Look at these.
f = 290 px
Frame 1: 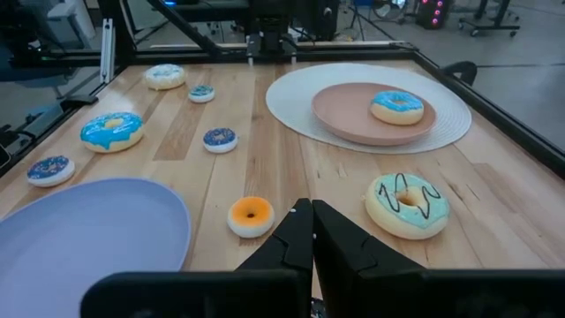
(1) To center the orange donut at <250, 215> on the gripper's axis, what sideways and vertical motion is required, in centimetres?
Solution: left 4.5 cm, down 10.3 cm
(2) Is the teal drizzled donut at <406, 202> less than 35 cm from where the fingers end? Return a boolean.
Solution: true
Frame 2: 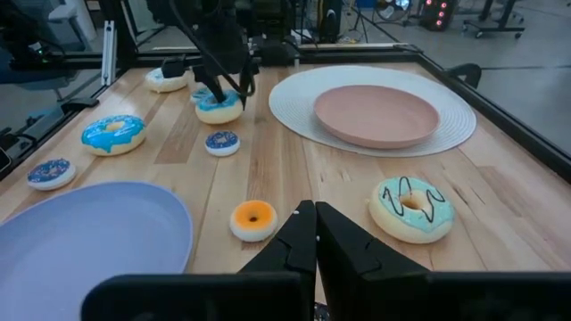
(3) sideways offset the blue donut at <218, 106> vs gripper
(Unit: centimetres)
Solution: left 11.8 cm
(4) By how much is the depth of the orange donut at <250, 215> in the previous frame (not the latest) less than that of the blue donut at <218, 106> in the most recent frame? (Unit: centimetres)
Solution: 16.1 cm
